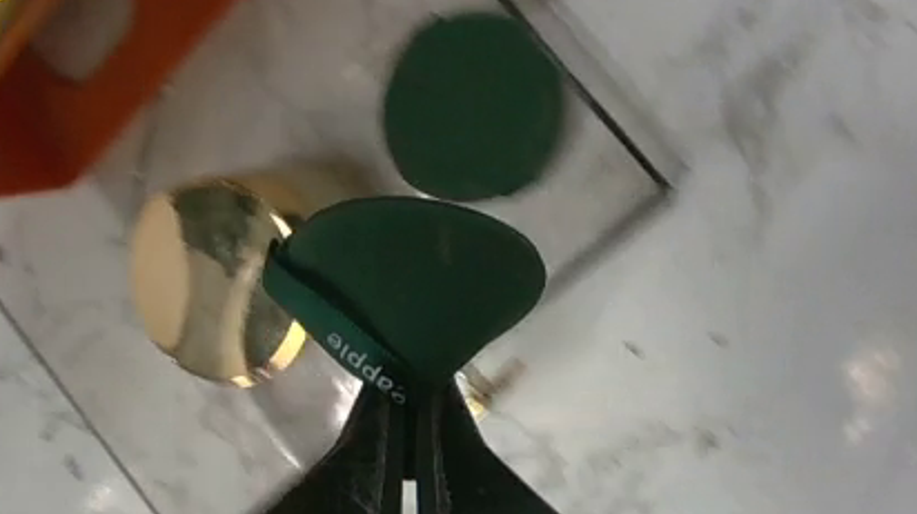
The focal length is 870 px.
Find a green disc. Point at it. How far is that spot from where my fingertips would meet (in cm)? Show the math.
Where the fingertips would meet: pixel (414, 393), depth: about 14.9 cm
Green disc: pixel (477, 90), depth: about 23.1 cm
Ahead = object depth - fingertip depth = 23.1 - 14.9 = 8.2 cm
Right of the fingertips: about 1.6 cm
Down from the fingertips: about -6.9 cm
Straight-line distance = sqrt(ahead^2 + right^2 + down^2) = sqrt(8.2^2 + 1.6^2 + (-6.9)^2) = 10.8 cm
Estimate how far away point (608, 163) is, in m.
0.238
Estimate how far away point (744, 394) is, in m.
0.235
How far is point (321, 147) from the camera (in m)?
0.268
